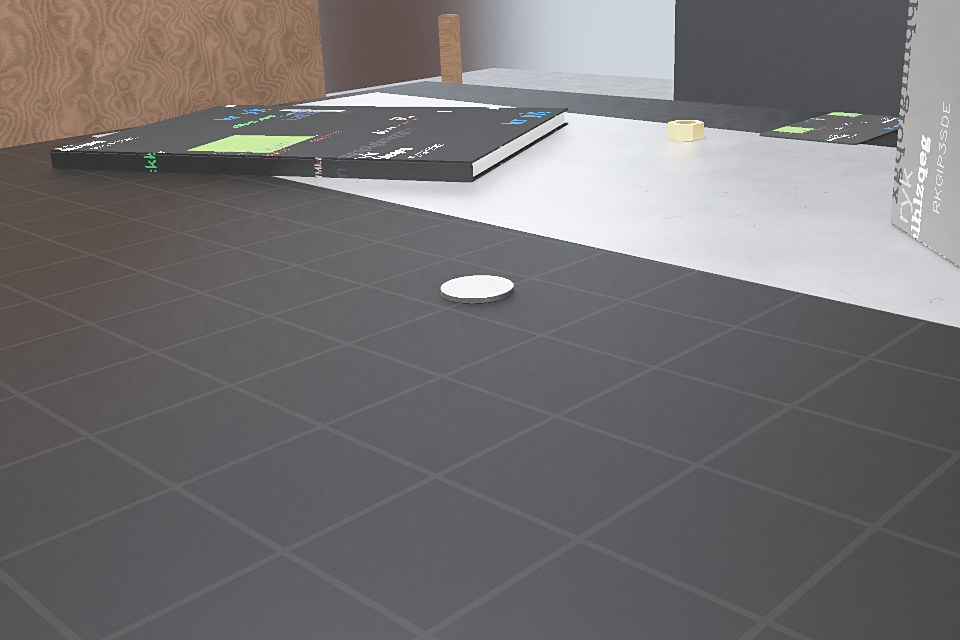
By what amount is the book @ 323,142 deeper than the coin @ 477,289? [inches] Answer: 8.5 in
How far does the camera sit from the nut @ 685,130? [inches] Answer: 21.6 in
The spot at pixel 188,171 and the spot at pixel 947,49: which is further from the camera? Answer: The spot at pixel 188,171
